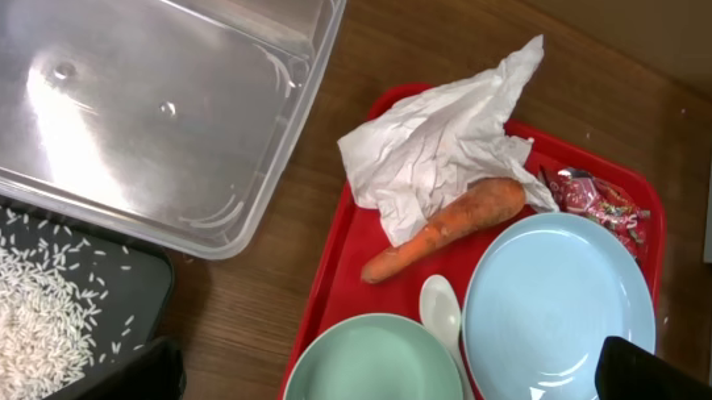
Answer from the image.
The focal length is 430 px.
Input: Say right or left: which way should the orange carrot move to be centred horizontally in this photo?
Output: Left.
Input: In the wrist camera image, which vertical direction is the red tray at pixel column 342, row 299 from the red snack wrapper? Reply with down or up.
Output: Down.
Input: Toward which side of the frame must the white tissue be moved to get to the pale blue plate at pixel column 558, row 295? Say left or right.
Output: Right.
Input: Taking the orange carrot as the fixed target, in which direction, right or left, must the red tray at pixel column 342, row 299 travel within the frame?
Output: Right.
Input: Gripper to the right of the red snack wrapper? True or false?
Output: False.
